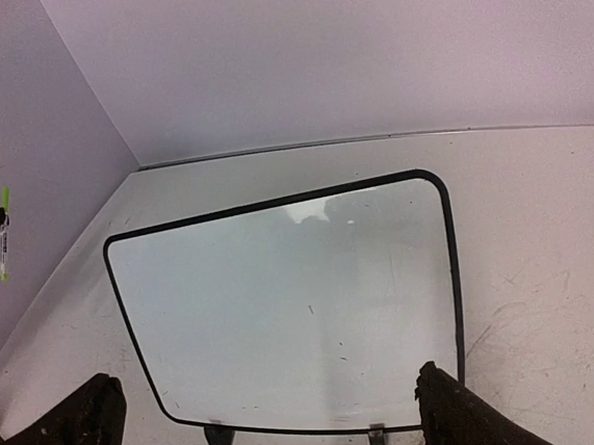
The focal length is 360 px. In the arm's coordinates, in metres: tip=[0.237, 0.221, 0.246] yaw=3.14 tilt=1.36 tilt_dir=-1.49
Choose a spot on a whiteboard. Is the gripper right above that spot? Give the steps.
Whiteboard: pixel (291, 314)
Where the gripper would land: below the picture
Offset right in the picture ≈ -0.032 m
Offset up in the picture ≈ 0.122 m
Picture right, in the arm's axes = (cos(yaw), sin(yaw)) = (cos(3.14), sin(3.14)) = (-1.000, 0.002)
Picture up, in the arm's axes = (-sin(yaw), cos(yaw)) = (-0.002, -1.000)
Move = offset right * picture right + offset up * picture up = -0.032 * (-1.000, 0.002) + 0.122 * (-0.002, -1.000) = (0.032, -0.122) m
Goal = tip + move = (0.237, 0.221) + (0.032, -0.122) = (0.269, 0.099) m
Length of the move = sqrt(0.032^2 + (-0.122)^2) = 0.126 m
Lined up (within 0.02 m)? 0.126 >= 0.02, so no
